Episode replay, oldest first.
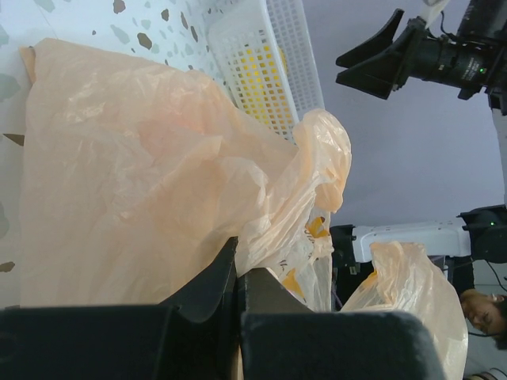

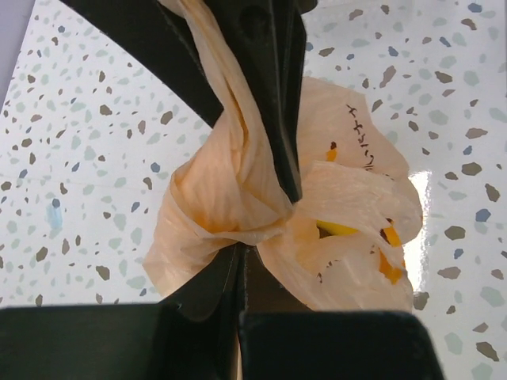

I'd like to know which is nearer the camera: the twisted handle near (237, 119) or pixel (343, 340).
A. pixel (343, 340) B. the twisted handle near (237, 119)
A

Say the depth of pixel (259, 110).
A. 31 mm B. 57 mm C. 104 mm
C

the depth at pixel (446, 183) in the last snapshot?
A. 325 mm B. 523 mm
A

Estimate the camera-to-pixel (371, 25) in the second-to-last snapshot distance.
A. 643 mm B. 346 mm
A

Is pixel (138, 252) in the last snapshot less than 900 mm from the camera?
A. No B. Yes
B

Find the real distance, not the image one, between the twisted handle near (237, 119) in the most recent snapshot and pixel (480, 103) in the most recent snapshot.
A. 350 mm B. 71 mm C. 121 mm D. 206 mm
A

